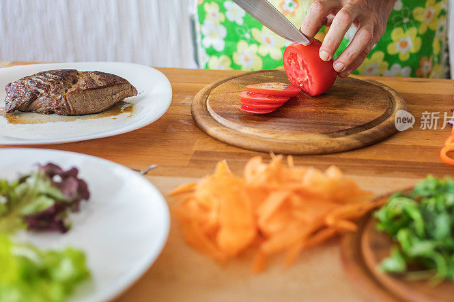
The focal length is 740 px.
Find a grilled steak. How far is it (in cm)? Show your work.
Position in the image: (67, 92)
Opposite edges: (5, 96), (135, 89)
Apparent size = sqrt((135 - 5)**2 + (96 - 89)**2) = 130 px
Physical size ~ 15.9 cm
Depth = focal length * physical size / apparent size = 740 * 15.9 / 130 = 90.5 cm
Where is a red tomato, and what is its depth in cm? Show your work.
Position in the image: (308, 68)
Opposite edges: (289, 46), (328, 90)
Apparent size = sqrt((328 - 289)**2 + (90 - 46)**2) = 59 px
Physical size ~ 7.6 cm
Depth = focal length * physical size / apparent size = 740 * 7.6 / 59 = 95.3 cm
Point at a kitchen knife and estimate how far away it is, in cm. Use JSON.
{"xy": [258, 6], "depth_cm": 98.1}
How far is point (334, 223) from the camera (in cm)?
67.6
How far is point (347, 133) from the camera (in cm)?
85.6
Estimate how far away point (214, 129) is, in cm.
86.9
